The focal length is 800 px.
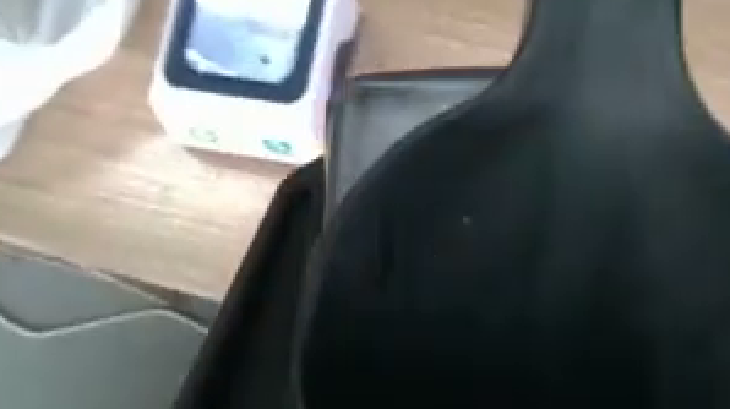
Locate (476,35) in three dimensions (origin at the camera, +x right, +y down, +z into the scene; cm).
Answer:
(7.1, -10.7, 50.5)

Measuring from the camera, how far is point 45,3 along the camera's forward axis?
0.524 m

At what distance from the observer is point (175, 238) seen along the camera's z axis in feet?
1.599

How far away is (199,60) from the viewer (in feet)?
1.460

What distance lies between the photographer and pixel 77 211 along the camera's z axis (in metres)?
0.498

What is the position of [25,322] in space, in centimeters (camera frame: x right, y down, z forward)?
(-50.9, 17.7, 121.2)

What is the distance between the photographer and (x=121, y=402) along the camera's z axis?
1.176 metres

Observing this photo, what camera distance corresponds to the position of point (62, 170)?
50.6 centimetres

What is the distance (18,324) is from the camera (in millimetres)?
1211

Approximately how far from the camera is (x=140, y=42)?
0.522 meters

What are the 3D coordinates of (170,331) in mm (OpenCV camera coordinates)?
(-287, 188, 1188)

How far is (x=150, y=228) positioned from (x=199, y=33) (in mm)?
124

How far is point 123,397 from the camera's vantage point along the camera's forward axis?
1.177m
